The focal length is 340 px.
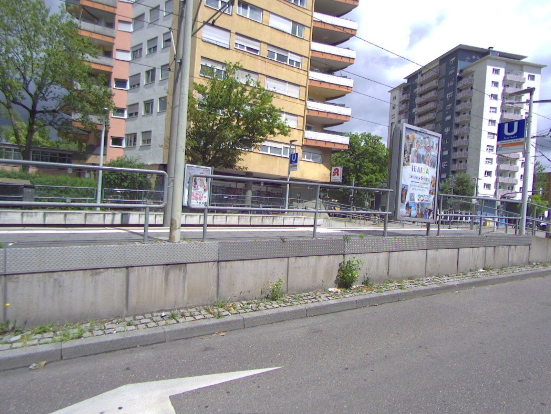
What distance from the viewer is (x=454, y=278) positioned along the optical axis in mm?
7051

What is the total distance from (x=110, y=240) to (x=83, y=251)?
37 centimetres

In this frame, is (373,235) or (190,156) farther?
(190,156)

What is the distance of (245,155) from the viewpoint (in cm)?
3006

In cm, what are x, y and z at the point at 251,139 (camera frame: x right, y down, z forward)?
(-187, -488, 2550)

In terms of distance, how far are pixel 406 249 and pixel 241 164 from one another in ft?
78.3

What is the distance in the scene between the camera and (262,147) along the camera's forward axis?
31.4 m

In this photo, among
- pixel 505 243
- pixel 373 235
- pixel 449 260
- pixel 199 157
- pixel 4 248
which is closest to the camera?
pixel 4 248

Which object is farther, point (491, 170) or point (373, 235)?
point (491, 170)

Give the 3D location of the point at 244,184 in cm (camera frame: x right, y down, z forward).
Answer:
(-287, -205, 3123)

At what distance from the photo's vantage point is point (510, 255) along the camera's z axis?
9.59m

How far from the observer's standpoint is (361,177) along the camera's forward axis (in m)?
40.2

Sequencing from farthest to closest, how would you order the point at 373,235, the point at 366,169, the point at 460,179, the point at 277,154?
the point at 460,179, the point at 366,169, the point at 277,154, the point at 373,235

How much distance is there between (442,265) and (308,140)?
26.5m

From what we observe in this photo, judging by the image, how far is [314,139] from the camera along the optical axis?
33.4 metres

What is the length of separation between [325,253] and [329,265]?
0.71ft

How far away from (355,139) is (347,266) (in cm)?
3785

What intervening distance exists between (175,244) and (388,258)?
4285 millimetres

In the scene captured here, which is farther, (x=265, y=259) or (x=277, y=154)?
(x=277, y=154)

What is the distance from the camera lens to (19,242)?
366 centimetres

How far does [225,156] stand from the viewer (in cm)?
2625

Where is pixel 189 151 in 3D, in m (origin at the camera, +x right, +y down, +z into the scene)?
(-6.28, -3.84, 24.37)

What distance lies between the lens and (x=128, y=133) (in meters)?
33.6
